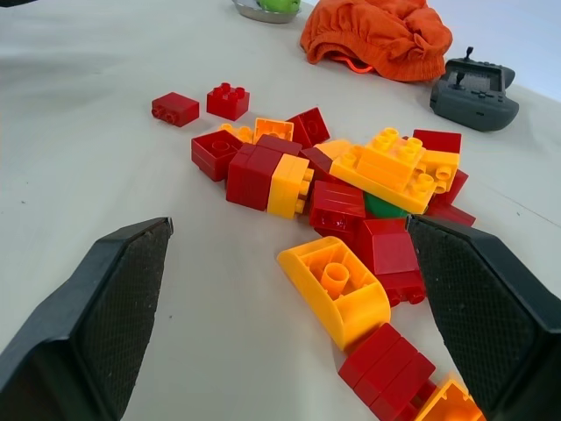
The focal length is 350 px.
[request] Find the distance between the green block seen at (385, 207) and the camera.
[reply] around 209mm
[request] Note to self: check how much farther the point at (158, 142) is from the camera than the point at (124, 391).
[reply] around 199mm
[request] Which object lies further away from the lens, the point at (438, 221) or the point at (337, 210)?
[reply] the point at (337, 210)
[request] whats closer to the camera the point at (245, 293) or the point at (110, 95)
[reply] the point at (245, 293)
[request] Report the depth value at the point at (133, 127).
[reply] around 279mm
